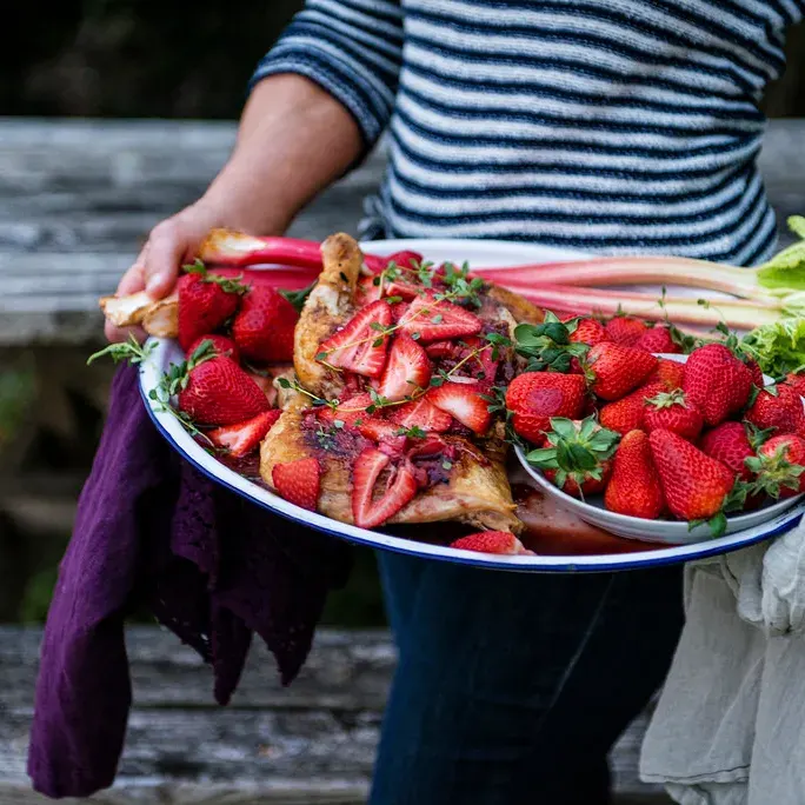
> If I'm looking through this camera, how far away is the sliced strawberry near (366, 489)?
30.3 inches
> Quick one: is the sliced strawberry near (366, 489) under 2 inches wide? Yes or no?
Yes
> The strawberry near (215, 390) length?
2.2 inches
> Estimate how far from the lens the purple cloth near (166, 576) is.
35.4 inches
